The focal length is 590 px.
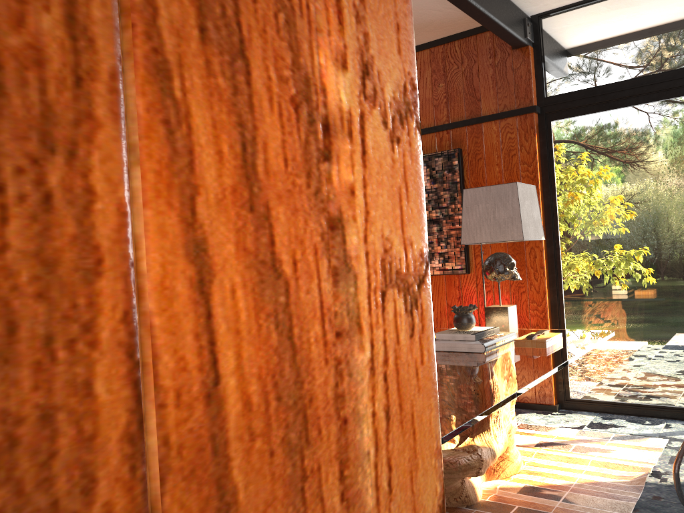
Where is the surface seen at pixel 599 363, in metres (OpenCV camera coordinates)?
(1.61, 0.67, 3.71)

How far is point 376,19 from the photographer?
24 centimetres

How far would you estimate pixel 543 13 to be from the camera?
3.84 m

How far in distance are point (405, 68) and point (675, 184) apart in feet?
12.2

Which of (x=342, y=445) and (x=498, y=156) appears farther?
(x=498, y=156)

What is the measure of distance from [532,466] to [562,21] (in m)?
2.72

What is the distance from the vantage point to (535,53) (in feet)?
12.7

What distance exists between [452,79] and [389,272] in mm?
4181

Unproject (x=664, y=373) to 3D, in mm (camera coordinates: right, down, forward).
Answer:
(1906, 689, 3503)

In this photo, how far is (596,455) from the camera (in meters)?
2.96

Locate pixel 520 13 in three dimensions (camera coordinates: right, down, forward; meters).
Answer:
(1.13, -1.53, 3.74)

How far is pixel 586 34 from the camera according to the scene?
370cm

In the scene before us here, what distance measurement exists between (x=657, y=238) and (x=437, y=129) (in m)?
1.59

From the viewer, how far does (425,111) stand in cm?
429

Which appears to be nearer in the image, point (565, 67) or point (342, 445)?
point (342, 445)

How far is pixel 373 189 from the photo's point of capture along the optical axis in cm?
23

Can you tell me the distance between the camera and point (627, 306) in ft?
11.8

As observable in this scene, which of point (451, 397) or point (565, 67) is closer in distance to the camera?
point (451, 397)

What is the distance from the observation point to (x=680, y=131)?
342 cm

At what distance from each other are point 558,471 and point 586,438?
1.86 feet

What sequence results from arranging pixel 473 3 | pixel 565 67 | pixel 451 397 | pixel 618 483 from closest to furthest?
1. pixel 451 397
2. pixel 618 483
3. pixel 473 3
4. pixel 565 67

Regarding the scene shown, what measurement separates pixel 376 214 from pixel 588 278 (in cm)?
383

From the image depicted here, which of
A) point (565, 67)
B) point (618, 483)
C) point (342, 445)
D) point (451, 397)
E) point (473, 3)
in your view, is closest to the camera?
point (342, 445)
